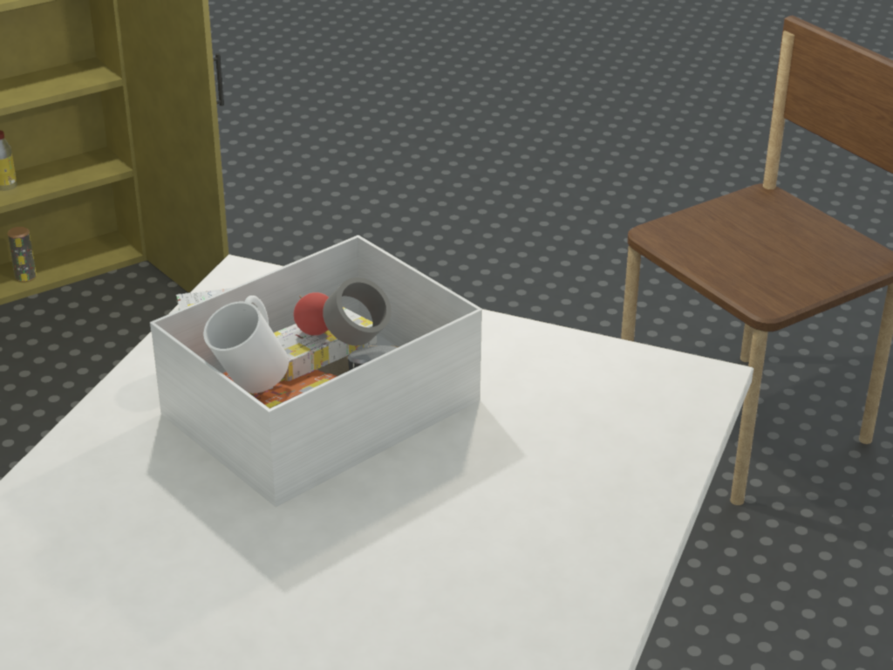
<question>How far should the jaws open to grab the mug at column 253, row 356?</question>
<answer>0.09 m</answer>
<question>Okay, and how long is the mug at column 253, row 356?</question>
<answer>close to 0.14 m</answer>
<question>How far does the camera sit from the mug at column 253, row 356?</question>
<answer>It's about 2.26 m away.</answer>
